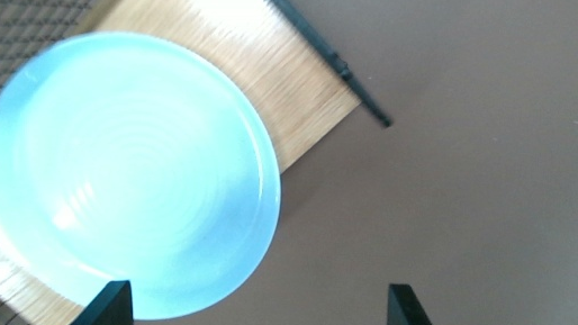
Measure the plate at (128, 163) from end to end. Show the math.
Real size ≈ 18.5 cm
Endpoints: (51, 47), (211, 304)
Apparent size = √((211 - 51)² + (304 - 47)²) = 303 px
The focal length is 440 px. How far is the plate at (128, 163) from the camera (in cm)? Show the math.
Depth = focal length × real size / apparent size = 440 × 18.5 / 303 = 26.9 cm
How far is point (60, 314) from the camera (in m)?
0.324
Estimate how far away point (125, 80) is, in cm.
25.9
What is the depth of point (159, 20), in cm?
25.5
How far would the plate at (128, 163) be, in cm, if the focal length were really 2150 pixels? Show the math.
Depth = focal length × real size / apparent size = 2150 × 18.5 / 303 = 131.3 cm
